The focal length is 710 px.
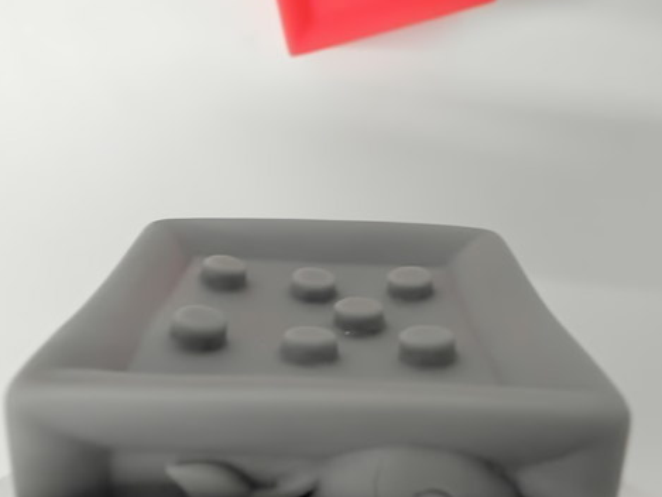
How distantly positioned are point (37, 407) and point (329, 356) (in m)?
0.028

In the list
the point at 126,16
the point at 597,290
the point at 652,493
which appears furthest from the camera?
the point at 652,493

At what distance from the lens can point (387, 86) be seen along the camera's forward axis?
232mm

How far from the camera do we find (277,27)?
227 mm

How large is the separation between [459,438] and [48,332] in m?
0.225

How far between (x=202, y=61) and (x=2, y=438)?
0.162 meters

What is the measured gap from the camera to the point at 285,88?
9.16 inches

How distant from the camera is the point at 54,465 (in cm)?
6.8

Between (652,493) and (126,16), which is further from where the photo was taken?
(652,493)

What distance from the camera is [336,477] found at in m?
0.069

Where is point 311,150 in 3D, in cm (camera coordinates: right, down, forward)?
(-0.7, -3.3, 23.9)

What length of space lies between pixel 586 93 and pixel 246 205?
11.8 centimetres

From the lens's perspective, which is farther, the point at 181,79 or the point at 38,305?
the point at 38,305

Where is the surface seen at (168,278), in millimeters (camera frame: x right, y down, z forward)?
(-21, 4, 91)

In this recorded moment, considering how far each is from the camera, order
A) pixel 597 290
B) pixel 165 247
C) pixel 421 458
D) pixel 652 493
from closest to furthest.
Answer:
pixel 421 458, pixel 165 247, pixel 597 290, pixel 652 493

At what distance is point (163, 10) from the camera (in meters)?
0.226

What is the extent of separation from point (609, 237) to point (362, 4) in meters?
0.125

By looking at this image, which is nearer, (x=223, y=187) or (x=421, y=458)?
(x=421, y=458)

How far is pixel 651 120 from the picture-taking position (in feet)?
0.768

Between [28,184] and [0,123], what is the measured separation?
22 mm

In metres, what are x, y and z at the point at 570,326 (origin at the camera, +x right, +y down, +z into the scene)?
(0.086, 0.028, 0.257)

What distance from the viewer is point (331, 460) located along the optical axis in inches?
2.71

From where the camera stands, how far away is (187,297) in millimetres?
88
